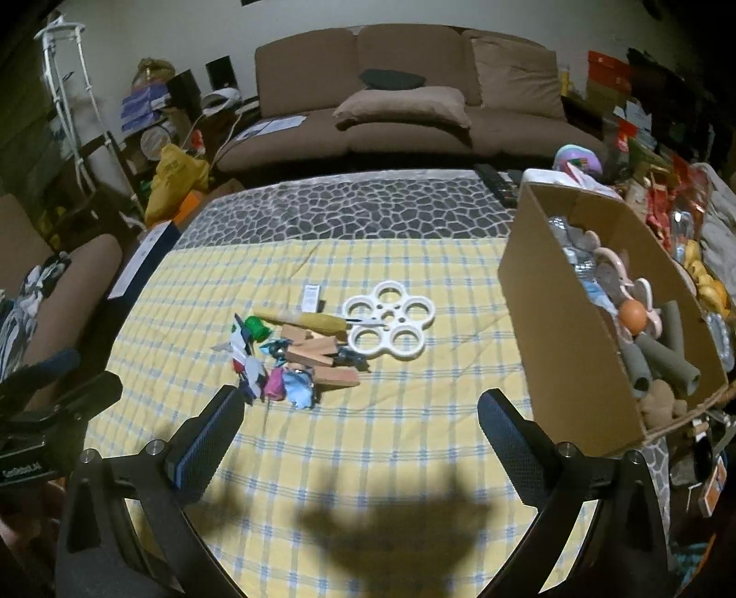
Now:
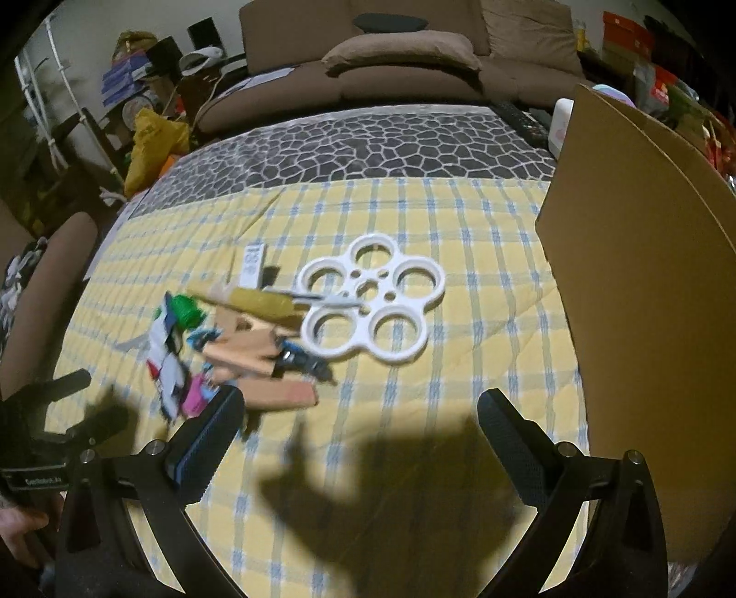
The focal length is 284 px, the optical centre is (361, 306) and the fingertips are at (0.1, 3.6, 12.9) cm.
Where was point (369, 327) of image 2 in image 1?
[390, 338]
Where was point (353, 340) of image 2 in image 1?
[380, 345]
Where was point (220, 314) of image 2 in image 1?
[289, 330]
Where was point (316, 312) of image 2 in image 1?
[356, 329]
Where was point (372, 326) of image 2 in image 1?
[392, 337]
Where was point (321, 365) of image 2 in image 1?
[363, 359]
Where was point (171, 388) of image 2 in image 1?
[255, 377]
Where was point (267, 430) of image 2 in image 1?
[326, 401]
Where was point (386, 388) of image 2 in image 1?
[400, 373]
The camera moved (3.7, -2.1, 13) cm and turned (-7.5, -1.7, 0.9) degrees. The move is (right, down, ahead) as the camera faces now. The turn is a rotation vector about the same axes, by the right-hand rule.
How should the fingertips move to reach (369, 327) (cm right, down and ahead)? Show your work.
Same point in image 1: (390, 338)
Lens distortion: small
Corrected for the turn = (390, 338) rotated by (7.5, 1.7, -0.9) degrees = (399, 300)
Shift in x = 399 - 369 = 30 px
Pixels from centre = 399 - 361 = 38 px
Depth = (focal length · move right - pixels from centre · move ahead) / shift = (284 · 3.7 - 38 · 13) / 30 = (1050.8 - 494) / 30 = 556.8 / 30 = 18.6 cm
Right of the camera = (x - centre x) · depth / focal length = (369 - 361) · 18.6 / 284 = 0.5 cm
Down from the camera = (y - centre y) · depth / focal length = (327 - 306) · 18.6 / 284 = 1.4 cm
From the fingertips = (right, down, depth) - fingertips = (0.5, 1.4, 18.6) - (0.1, 3.6, 12.9) = (0.4, -2.2, 5.7) cm
Would closing now pinch that exact spot? no
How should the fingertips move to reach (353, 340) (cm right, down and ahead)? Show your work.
Same point in image 1: (380, 345)
Lens distortion: small
Corrected for the turn = (380, 345) rotated by (7.5, 1.7, -0.9) degrees = (389, 307)
Shift in x = 389 - 353 = 36 px
Pixels from centre = 389 - 361 = 28 px
Depth = (focal length · move right - pixels from centre · move ahead) / shift = (284 · 3.7 - 28 · 13) / 36 = (1050.8 - 364) / 36 = 686.8 / 36 = 19.1 cm
Right of the camera = (x - centre x) · depth / focal length = (353 - 361) · 19.1 / 284 = -0.5 cm
Down from the camera = (y - centre y) · depth / focal length = (340 - 306) · 19.1 / 284 = 2.3 cm
From the fingertips = (right, down, depth) - fingertips = (-0.5, 2.3, 19.1) - (0.1, 3.6, 12.9) = (-0.6, -1.3, 6.2) cm
Would closing now pinch that exact spot? no
